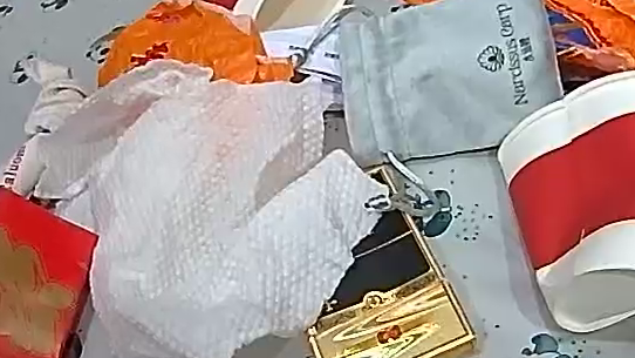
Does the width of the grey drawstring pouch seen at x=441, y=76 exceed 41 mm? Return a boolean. True
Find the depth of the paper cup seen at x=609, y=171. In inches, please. 9.5 in.
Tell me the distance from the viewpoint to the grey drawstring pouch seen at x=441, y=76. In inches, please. 12.1 in.
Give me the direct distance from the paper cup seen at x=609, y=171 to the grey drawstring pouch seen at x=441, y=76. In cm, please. 9.7 cm.
